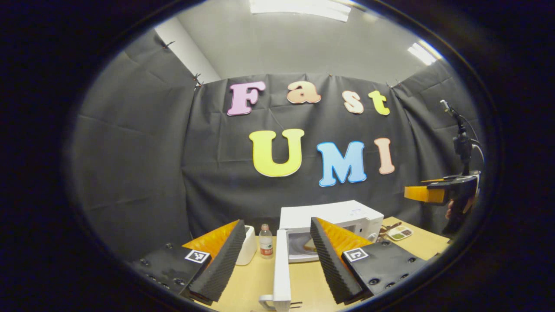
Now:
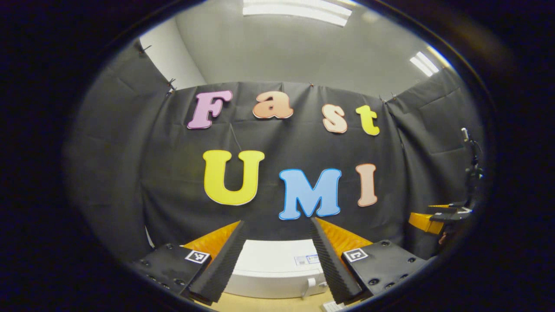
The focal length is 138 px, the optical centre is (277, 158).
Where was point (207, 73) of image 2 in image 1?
[220, 69]
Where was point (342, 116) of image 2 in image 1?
[358, 100]
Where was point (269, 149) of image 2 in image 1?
[305, 127]
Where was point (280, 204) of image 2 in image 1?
[320, 173]
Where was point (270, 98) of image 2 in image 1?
[299, 86]
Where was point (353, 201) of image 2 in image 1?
[375, 169]
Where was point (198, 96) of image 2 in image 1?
[232, 87]
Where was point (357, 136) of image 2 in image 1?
[372, 116]
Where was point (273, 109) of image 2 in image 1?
[304, 96]
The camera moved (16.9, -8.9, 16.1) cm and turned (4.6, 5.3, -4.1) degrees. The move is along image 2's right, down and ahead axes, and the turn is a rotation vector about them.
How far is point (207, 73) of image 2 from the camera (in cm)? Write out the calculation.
Same point in image 1: (220, 69)
Lens distortion: too large to triangulate
Depth: about 193.3 cm
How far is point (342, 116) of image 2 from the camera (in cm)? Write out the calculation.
Same point in image 1: (358, 100)
Lens distortion: too large to triangulate
Depth: about 90.6 cm
